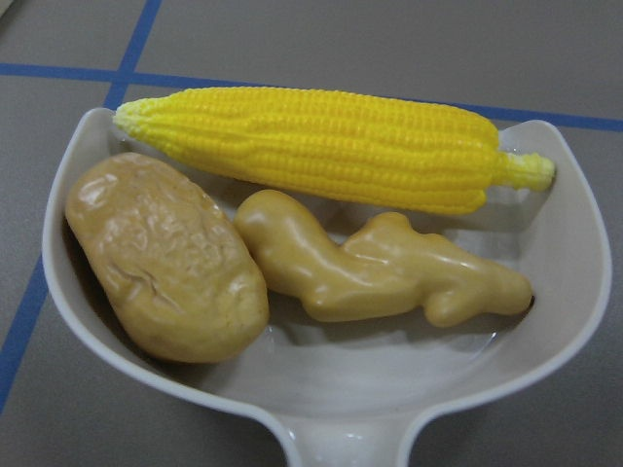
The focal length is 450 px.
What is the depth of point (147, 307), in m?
0.146
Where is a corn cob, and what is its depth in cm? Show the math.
Pixel: (338, 145)
Opposite edges: (114, 117), (553, 173)
Size in the image = sqrt((553 - 114)**2 + (173 - 117)**2) = 443 px
True size ~ 19.7 cm
Depth = focal length * true size / size in the image = 450 * 19.7 / 443 = 20.0 cm
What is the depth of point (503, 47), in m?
0.304
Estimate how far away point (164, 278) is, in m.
0.148
